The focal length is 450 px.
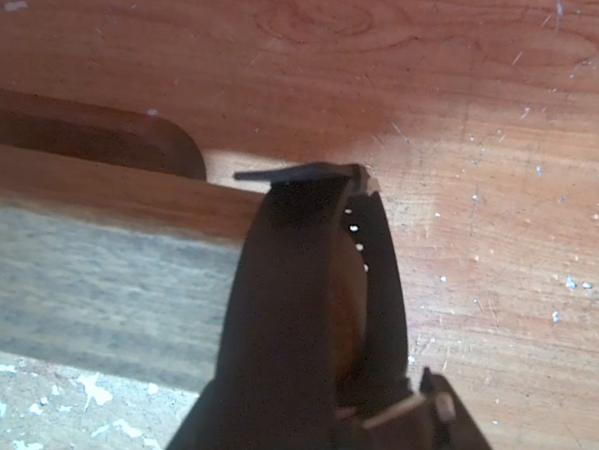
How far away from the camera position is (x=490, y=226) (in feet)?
0.574

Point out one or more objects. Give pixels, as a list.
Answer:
- watch (311, 283)

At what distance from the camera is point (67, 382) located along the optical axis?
0.227 meters

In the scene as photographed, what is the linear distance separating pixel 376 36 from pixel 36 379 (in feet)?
0.694

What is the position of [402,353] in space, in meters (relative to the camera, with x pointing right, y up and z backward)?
(0.021, -0.024, -0.095)

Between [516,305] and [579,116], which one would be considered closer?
[579,116]

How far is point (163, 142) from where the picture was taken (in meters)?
0.177

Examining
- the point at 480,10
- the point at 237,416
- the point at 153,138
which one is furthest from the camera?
the point at 153,138

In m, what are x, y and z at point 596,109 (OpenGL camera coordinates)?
(0.111, 0.040, -0.155)

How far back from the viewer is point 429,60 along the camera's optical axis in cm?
15.9

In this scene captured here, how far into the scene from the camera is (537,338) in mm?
186

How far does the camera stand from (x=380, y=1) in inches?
6.10

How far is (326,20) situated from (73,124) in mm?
108

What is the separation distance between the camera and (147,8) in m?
0.169

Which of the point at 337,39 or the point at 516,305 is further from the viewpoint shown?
the point at 516,305

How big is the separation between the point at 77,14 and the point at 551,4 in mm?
183

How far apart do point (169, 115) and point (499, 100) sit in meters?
0.130

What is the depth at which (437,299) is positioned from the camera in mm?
187
